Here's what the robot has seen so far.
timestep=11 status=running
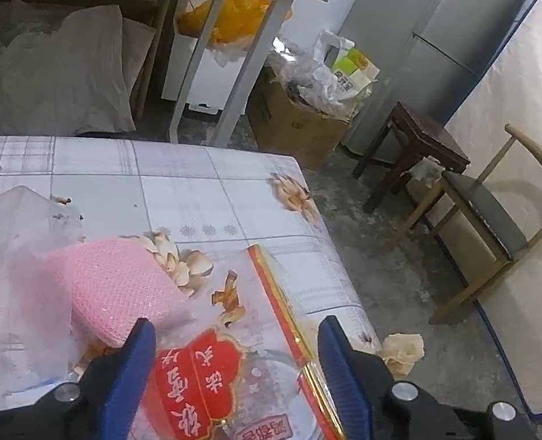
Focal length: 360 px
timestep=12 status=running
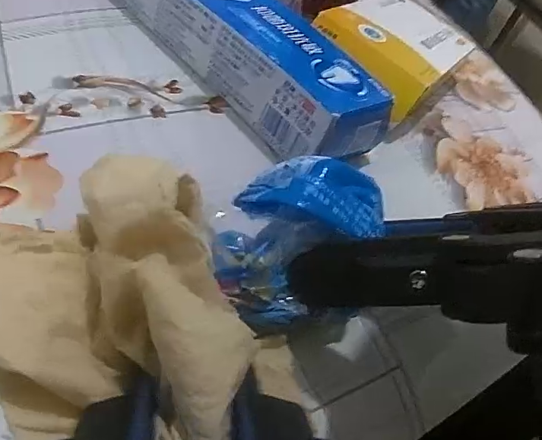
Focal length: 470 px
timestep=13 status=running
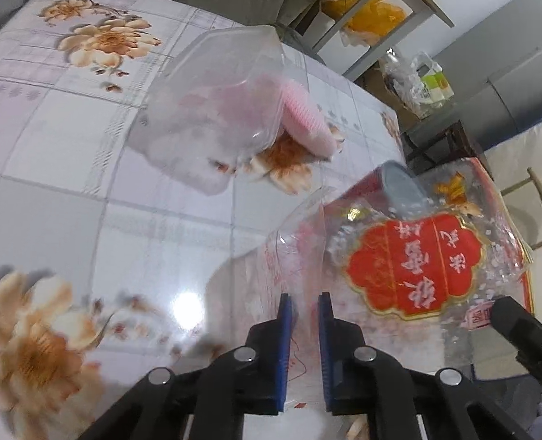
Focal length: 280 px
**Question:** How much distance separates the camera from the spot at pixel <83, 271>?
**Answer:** Around 14.5 centimetres.

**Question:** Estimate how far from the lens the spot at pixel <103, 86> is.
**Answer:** Around 20.4 centimetres.

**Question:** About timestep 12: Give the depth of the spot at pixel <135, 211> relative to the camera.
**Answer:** Around 10.8 centimetres.

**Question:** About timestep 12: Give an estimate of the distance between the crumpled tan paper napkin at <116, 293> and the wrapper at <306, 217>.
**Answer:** Around 5.6 centimetres.

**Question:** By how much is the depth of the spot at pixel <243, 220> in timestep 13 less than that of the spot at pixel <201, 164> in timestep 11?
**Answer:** 21.7 centimetres.

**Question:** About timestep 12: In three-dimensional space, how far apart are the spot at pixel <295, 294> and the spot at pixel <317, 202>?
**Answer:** Around 2.7 centimetres.

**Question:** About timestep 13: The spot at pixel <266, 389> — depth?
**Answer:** Around 6.3 centimetres.

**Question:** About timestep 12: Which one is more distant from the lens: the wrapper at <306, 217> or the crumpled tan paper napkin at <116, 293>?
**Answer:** The wrapper.

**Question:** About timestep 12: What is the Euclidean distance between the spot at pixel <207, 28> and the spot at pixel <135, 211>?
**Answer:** Around 12.6 centimetres.

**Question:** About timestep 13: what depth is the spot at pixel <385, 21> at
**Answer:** Around 121.1 centimetres.

